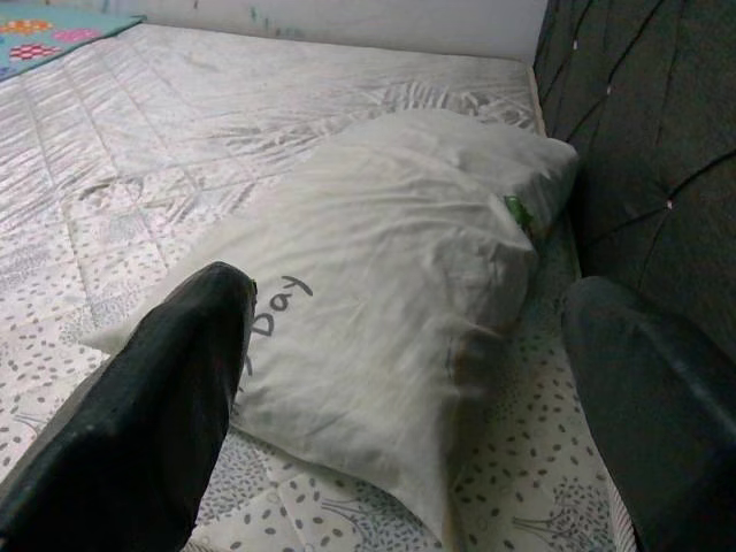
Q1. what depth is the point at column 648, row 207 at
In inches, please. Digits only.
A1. 18.5

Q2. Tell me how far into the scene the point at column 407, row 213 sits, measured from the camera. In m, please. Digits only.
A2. 0.448

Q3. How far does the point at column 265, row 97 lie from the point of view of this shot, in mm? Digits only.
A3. 1063

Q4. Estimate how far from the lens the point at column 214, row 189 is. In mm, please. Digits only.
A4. 763

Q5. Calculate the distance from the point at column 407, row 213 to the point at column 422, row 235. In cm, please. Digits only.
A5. 3.0

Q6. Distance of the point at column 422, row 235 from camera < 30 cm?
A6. no

